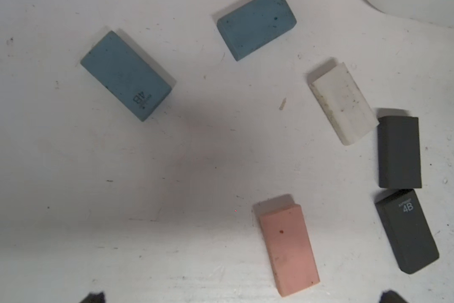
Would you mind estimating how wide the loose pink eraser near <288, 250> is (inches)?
1 inch wide.
